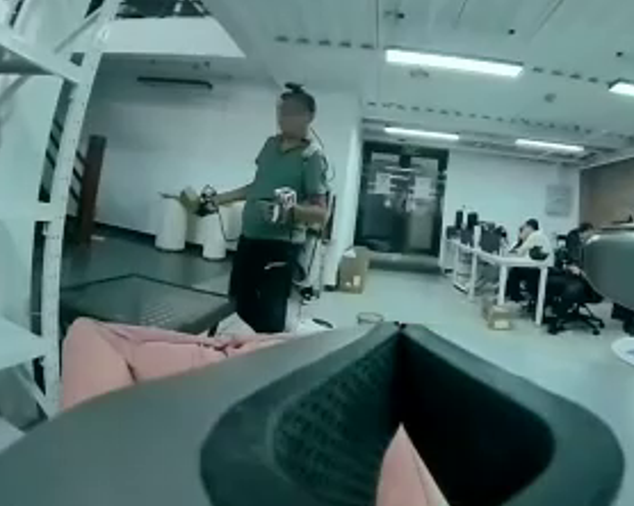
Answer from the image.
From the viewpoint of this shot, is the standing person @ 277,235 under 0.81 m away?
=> no
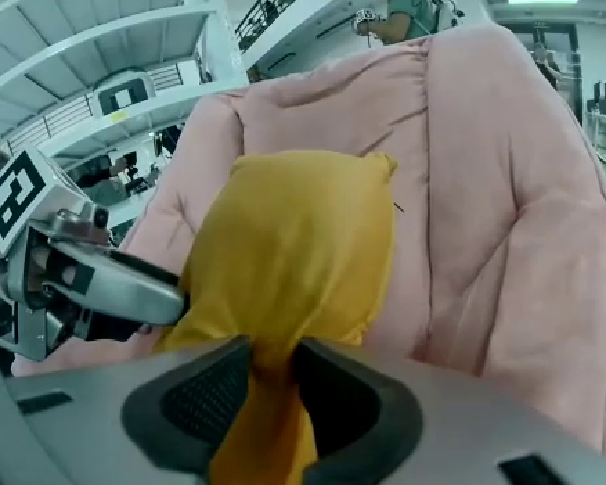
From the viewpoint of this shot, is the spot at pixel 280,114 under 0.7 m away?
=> yes
